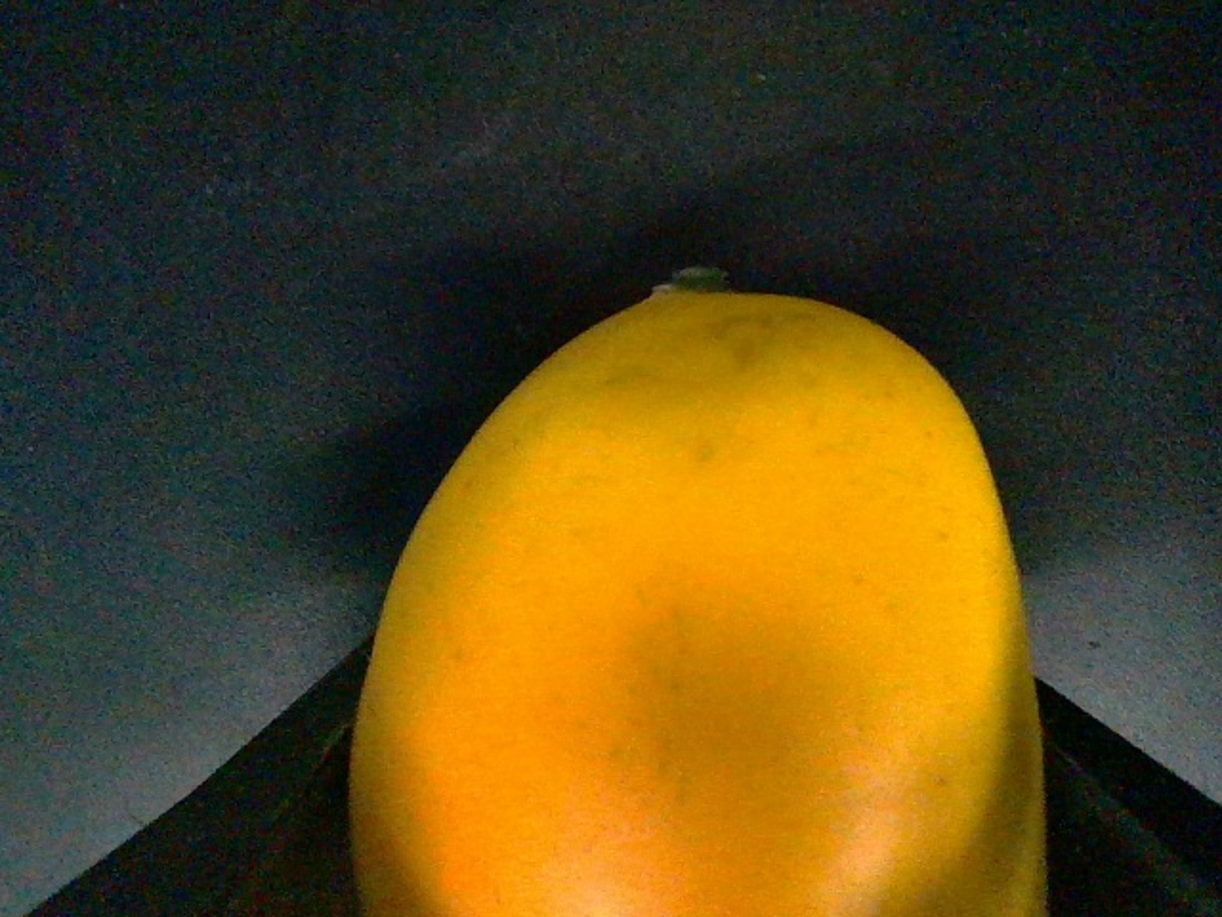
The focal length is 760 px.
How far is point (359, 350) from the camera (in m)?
0.101
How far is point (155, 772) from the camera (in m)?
0.112
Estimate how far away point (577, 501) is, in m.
0.066
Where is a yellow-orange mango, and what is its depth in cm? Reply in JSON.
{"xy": [709, 610], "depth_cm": 6.2}
